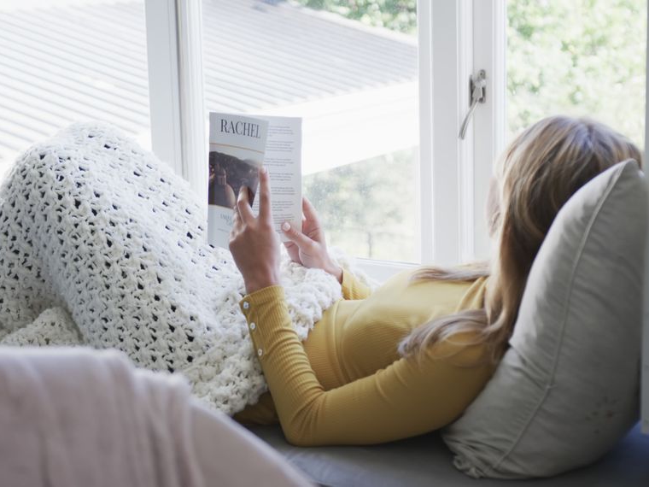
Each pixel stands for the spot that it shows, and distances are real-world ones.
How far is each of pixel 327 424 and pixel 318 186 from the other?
3.12 feet

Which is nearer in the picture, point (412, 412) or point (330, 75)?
point (412, 412)

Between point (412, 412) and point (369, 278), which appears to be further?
point (369, 278)

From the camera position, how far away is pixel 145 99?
2772 mm

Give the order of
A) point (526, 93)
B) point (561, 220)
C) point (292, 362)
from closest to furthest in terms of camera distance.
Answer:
point (561, 220)
point (292, 362)
point (526, 93)

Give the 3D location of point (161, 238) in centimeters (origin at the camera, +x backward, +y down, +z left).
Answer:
(-188, -1, 30)

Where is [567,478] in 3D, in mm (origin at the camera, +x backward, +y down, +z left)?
(-1485, 338, -351)

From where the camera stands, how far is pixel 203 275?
1943 millimetres

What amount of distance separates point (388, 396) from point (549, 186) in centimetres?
39

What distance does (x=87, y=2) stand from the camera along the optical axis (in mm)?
2825

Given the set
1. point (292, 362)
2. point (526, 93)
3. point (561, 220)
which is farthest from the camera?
point (526, 93)

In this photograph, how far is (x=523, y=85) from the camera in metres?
2.12

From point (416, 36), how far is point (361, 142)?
270 mm

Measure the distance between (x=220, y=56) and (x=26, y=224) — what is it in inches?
35.1

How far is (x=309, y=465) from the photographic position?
1550 mm

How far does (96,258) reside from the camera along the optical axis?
180 centimetres

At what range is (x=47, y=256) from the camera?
1858 millimetres

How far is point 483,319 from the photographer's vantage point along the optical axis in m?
1.51

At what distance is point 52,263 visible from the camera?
1856 mm

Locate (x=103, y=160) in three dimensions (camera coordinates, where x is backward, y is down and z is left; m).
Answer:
(-1.97, -0.16, 0.42)

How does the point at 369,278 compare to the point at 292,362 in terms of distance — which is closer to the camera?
the point at 292,362

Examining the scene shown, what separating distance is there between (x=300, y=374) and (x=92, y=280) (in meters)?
0.42

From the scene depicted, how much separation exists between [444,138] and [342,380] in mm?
703
